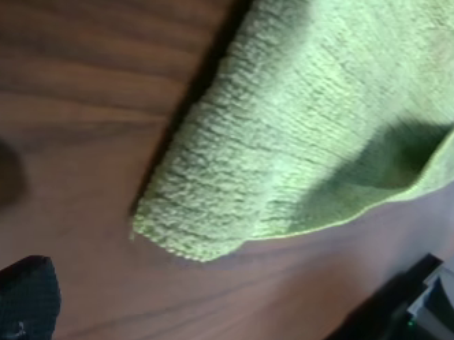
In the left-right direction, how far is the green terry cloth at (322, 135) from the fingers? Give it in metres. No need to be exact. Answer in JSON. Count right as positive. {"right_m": 0.03}
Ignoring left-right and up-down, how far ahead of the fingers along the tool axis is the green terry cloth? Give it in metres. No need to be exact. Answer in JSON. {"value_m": 0.10}
